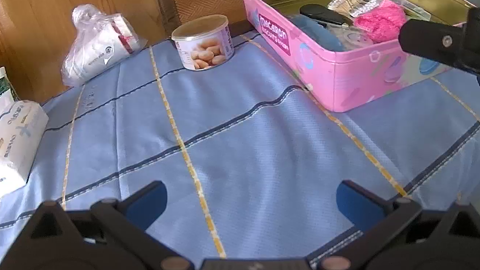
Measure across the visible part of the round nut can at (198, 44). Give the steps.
Physical size ≈ 7.7 cm
Opposite edges: (178, 52), (229, 34)
Size in the image = √((229 - 178)² + (52 - 34)²) = 54 px
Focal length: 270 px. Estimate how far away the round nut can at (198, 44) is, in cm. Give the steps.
Distance from the camera = focal length · physical size / size in the image = 270 · 7.7 / 54 = 38.5 cm
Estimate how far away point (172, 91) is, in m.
0.35
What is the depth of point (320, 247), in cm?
17.2
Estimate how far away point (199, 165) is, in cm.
24.7
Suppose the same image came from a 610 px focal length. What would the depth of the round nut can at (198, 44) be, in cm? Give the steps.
Distance from the camera = focal length · physical size / size in the image = 610 · 7.7 / 54 = 87.0 cm
